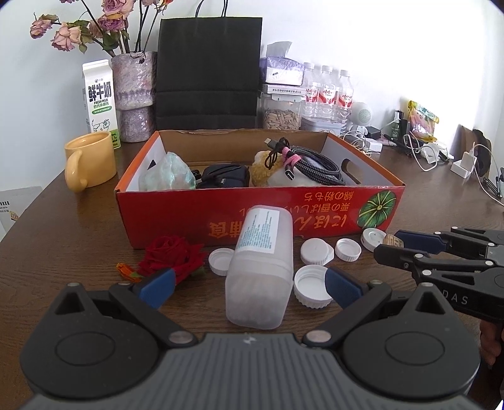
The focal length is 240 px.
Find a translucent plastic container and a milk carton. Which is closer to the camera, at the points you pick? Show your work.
Translucent plastic container: at (261, 266), depth ≈ 13.9 cm
Milk carton: at (97, 73), depth ≈ 38.4 cm
Compare the depths: 13.9 < 38.4
Closer to the camera: translucent plastic container
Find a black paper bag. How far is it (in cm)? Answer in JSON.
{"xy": [207, 84], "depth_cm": 50.1}
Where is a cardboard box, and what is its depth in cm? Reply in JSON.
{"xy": [209, 217], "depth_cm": 21.7}
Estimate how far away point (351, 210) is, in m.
0.246
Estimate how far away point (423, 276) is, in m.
0.120
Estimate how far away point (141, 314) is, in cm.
6.7
